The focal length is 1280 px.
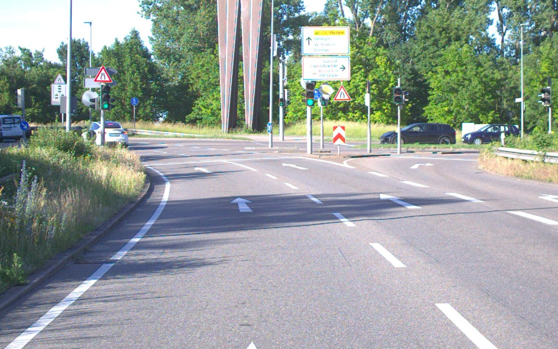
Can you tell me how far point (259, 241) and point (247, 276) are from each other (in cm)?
406

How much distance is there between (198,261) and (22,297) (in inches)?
140

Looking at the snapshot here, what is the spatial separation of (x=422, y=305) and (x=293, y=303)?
3.62 feet

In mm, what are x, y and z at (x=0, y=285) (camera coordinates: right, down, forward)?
(-2509, 998, 11637)

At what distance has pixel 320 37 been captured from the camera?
2329 inches

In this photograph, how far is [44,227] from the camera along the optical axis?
48.7 ft

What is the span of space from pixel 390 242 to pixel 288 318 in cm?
646

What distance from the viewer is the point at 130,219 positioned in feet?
70.5

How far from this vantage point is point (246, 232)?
61.2 feet

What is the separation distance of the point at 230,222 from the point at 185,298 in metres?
8.97

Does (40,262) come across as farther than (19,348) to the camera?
Yes

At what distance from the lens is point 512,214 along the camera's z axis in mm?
21704

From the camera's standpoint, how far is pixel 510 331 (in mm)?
9622

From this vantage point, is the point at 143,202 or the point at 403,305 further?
the point at 143,202

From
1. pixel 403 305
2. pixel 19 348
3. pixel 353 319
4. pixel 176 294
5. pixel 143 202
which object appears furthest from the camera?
pixel 143 202

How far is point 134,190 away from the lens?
2694 cm

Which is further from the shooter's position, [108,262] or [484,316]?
[108,262]

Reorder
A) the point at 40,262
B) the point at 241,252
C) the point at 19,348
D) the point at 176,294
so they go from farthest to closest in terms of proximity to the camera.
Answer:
the point at 241,252 → the point at 40,262 → the point at 176,294 → the point at 19,348

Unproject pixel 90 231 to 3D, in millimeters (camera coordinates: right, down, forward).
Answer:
(-2511, 749, 17095)

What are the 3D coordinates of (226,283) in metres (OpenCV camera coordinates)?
(-0.51, 1.05, 12.59)

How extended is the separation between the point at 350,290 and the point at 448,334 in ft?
8.81

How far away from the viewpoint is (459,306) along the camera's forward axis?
10.9 metres

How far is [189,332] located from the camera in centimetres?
966
